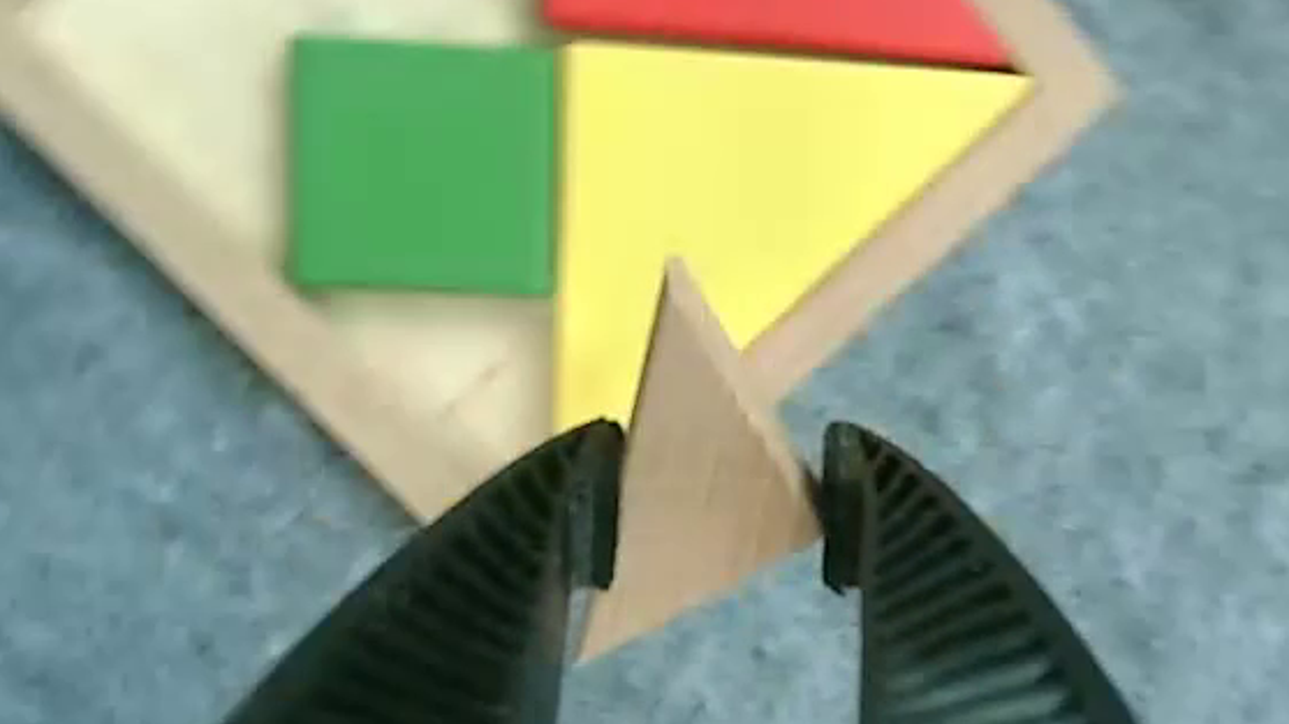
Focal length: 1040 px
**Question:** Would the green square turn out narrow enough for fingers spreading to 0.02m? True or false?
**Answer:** False

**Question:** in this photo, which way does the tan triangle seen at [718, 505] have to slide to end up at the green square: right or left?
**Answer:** left

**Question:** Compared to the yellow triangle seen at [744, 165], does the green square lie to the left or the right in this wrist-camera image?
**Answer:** left

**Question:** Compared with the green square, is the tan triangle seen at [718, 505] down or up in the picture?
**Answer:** down

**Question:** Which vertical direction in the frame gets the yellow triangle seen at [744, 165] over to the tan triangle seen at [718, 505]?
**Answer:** down

